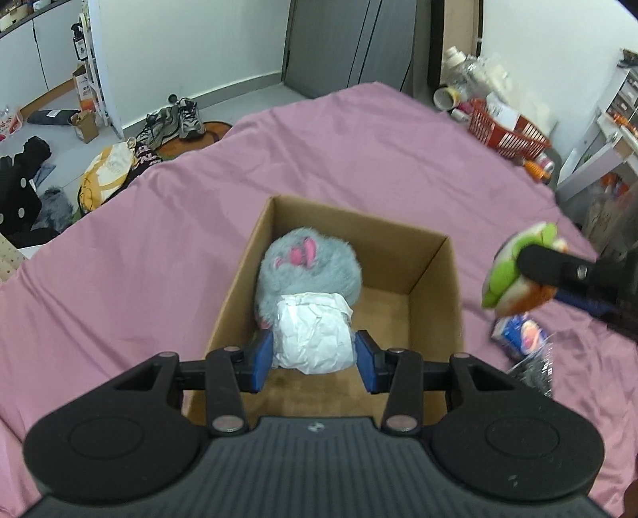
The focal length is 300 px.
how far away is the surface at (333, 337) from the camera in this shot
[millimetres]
approx. 140 mm
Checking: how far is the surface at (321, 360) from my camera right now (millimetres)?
approx. 138 mm
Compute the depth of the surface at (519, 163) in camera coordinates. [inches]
approx. 20.7 in
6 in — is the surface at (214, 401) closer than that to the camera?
yes
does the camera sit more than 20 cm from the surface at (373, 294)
yes
